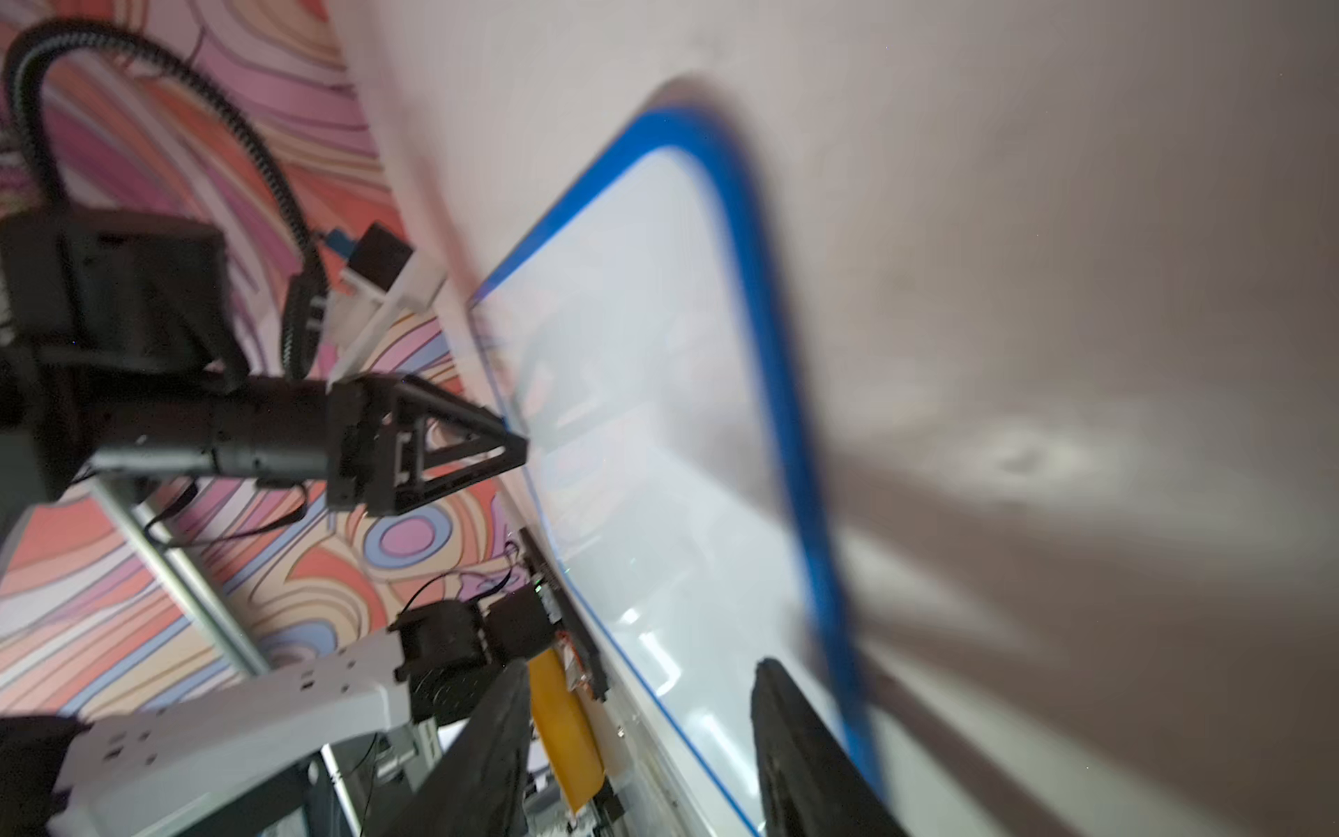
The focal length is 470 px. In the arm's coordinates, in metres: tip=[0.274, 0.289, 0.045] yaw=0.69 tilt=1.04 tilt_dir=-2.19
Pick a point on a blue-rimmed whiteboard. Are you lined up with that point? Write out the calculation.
Blue-rimmed whiteboard: pixel (625, 318)
Where the gripper would land if lowered vertically: (784, 597)
Gap right in the image ≈ -0.060 m
Gap up in the image ≈ 0.042 m
Image right, in the arm's axes = (cos(yaw), sin(yaw)) = (cos(0.69), sin(0.69)) = (0.771, 0.637)
Image up, in the arm's axes = (-sin(yaw), cos(yaw)) = (-0.637, 0.771)
Move = gap right × image right + gap up × image up = -0.060 × (0.771, 0.637) + 0.042 × (-0.637, 0.771) = (-0.073, -0.006) m
Target = tip + move = (0.274, 0.289) + (-0.073, -0.006) = (0.201, 0.283) m
Distance to move = √((-0.073)² + (-0.006)²) = 0.073 m
Lined up (within 0.02 m)? 0.073 ≥ 0.02, so no
